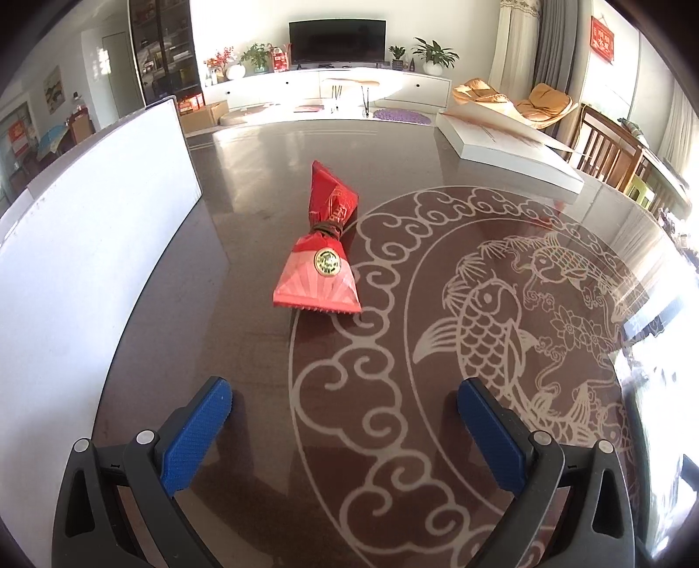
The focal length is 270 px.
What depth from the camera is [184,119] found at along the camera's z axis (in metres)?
1.800

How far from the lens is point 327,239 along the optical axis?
0.135 metres

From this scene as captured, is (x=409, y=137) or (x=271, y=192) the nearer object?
(x=271, y=192)

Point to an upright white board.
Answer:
(88, 245)

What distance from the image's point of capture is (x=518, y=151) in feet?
0.802

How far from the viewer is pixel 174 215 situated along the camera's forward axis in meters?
0.175

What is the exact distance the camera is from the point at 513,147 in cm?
24.9

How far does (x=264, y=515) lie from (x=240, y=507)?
11mm

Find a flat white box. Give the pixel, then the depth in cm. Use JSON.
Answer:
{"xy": [511, 153], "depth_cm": 24.0}

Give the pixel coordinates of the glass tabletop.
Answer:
(245,332)

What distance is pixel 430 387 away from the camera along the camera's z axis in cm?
11.5

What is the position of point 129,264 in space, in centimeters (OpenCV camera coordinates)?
(-13.6, -2.5, 13.2)

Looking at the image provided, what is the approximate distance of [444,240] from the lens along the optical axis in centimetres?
17.2

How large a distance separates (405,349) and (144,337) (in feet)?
0.488

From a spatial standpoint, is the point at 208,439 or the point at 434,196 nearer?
the point at 208,439

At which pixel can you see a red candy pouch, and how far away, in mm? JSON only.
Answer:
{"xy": [321, 254], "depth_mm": 128}

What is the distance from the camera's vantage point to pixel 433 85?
1.769 meters

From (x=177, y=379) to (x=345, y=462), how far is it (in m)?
0.092

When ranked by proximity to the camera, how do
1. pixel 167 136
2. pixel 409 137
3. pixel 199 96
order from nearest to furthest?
pixel 167 136 → pixel 409 137 → pixel 199 96

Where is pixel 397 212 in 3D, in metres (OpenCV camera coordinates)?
(0.041, -0.068, 0.190)

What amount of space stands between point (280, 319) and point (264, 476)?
0.078 metres
